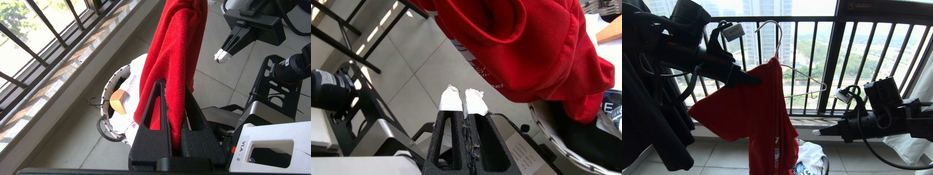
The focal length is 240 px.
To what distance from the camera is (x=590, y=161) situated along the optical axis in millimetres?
495

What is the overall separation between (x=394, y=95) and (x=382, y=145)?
2.719 ft

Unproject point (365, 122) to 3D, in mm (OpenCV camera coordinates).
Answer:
(-234, 81, 539)

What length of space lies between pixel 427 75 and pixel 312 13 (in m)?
0.799

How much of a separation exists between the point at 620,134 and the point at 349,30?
5.335 feet

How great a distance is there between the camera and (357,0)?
146.5 cm

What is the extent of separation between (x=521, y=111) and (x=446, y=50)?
1.558 ft

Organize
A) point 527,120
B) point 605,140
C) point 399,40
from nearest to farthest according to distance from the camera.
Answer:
point 605,140, point 527,120, point 399,40

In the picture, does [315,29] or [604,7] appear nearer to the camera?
[604,7]

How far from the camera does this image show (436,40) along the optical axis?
1.221 metres

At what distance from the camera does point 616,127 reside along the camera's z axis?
1.488 ft

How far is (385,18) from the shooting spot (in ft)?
4.799

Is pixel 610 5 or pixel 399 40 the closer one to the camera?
pixel 610 5

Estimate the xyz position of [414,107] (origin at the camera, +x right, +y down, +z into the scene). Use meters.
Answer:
(-0.259, 0.099, 1.171)

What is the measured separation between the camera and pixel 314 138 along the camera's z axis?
1211 millimetres

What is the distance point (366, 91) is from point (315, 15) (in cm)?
112.0

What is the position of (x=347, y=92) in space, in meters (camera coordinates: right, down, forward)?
(-0.283, 0.011, 0.548)

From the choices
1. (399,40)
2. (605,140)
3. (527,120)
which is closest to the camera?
(605,140)

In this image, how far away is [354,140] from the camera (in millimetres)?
513

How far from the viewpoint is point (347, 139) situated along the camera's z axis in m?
0.531

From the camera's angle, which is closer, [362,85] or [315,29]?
[362,85]

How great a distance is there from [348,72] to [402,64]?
0.687 metres

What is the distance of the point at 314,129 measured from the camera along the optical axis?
1.260 meters
